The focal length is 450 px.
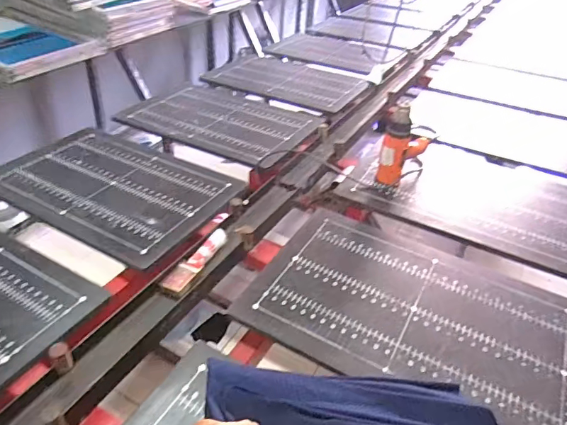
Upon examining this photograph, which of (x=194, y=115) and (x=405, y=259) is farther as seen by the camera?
(x=194, y=115)

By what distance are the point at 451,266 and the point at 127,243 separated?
711 millimetres

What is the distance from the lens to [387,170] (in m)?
1.291

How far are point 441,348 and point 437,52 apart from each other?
2.119m

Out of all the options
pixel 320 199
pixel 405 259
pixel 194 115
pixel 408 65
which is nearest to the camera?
pixel 405 259

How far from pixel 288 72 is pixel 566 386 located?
1.516 m

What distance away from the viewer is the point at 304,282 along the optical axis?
918mm

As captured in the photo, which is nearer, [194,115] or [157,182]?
[157,182]

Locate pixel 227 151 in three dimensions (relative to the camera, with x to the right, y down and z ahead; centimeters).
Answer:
(-17.1, -18.5, 137.2)

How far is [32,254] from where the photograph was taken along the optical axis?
942 millimetres

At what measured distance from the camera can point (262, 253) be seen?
1018 mm

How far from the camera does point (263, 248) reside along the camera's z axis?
1.034m

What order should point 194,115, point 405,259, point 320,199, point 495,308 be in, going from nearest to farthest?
1. point 495,308
2. point 405,259
3. point 320,199
4. point 194,115

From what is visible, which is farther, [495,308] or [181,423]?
[495,308]

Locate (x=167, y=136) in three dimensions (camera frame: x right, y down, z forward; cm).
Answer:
(-37.2, -24.4, 142.9)

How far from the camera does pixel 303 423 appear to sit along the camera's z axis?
2.070 feet

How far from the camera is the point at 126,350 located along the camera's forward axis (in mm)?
728

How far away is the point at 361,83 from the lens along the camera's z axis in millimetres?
1796

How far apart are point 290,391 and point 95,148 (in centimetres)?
99.1

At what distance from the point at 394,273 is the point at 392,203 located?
0.282 m

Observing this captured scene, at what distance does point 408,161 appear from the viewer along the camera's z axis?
135.0 cm

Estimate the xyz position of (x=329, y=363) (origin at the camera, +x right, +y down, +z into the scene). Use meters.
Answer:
(0.078, 0.256, 0.775)

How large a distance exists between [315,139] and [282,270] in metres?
0.584
